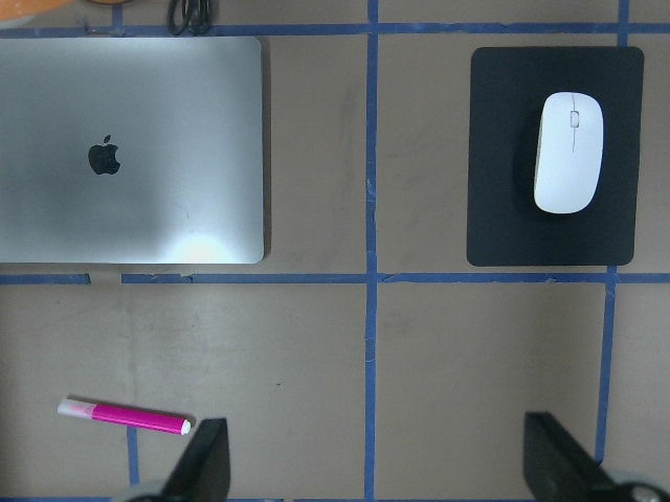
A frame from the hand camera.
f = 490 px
Give the 3D distance separating the mouse at x=567, y=153 and the notebook at x=131, y=146. Answer in centimetres. No need to be exact.
40 cm
the mouse, width
Answer in centimetres. No need to be exact.
6 cm
Roughly how long would you say the mouse is, in centimetres? No need to be exact.
11 cm
the depth at the pen, in centimetres? No need to be exact.
49 cm
the depth at the notebook, in centimetres? No need to be exact.
46 cm
